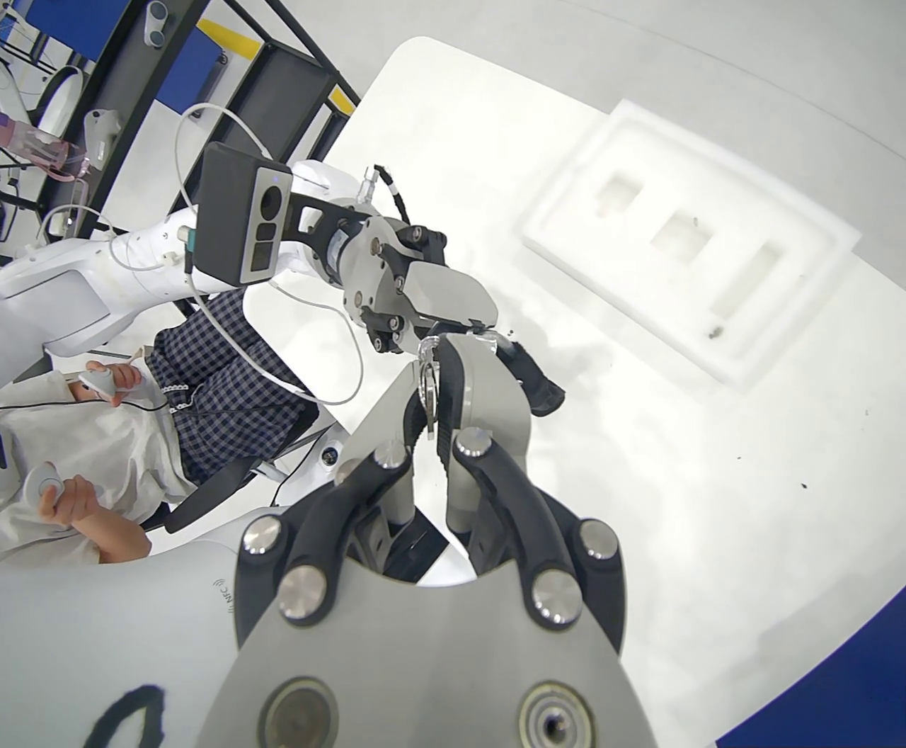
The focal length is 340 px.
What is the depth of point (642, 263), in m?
0.40
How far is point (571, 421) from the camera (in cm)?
44.6
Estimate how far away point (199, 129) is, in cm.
171.7
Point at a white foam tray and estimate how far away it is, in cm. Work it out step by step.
Pixel: (699, 245)
Endpoints: (573, 156), (801, 314)
Size in pixels = √((801 − 573)² + (314 − 156)²) = 277 px
Actual size ≈ 31.6 cm
Distance = focal length × actual size ÷ size in pixels = 340 × 31.6 ÷ 277 = 38.8 cm
